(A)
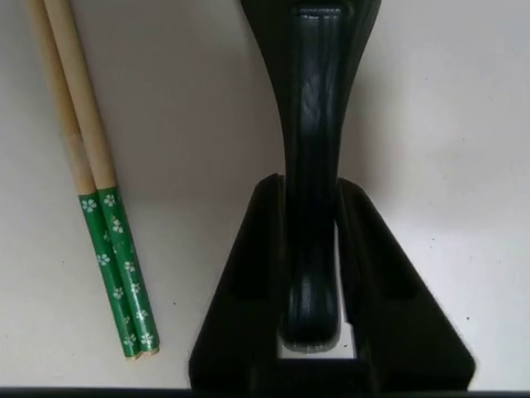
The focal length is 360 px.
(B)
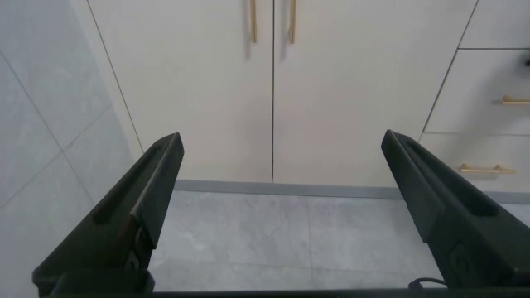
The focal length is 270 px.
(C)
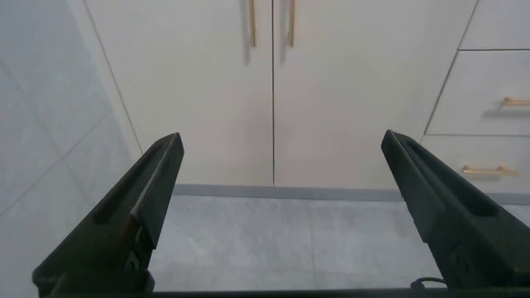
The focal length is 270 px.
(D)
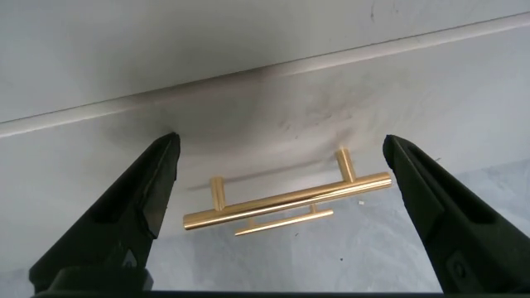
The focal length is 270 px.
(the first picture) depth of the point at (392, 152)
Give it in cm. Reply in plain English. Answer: The camera's distance to the point at (392, 152) comes out to 15.0 cm.
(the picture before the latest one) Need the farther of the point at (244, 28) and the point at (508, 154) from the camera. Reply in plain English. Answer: Of the point at (244, 28) and the point at (508, 154), the more distant from the viewpoint is the point at (508, 154).
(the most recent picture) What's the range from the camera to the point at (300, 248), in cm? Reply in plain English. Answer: Along the camera's viewing axis, the point at (300, 248) is 62.1 cm out.
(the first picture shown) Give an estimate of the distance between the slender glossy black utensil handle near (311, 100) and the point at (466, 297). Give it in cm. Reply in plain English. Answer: The segment joining the slender glossy black utensil handle near (311, 100) and the point at (466, 297) has a length of 13.1 cm.
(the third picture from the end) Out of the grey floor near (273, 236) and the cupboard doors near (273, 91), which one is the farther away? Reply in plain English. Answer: Of the pair the grey floor near (273, 236) and the cupboard doors near (273, 91), the one farther out is the grey floor.
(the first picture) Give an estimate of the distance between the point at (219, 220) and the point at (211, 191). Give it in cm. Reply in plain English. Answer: A string stretched from the point at (219, 220) to the point at (211, 191) would measure 1.4 cm.
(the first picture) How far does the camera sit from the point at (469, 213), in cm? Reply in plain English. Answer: The point at (469, 213) is at a depth of 15.8 cm.
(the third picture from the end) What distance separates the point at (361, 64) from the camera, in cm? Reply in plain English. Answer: The depth of the point at (361, 64) is 63.2 cm.
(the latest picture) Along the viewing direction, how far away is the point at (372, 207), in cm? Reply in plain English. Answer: Looking through the camera, the point at (372, 207) is about 63.6 cm away.
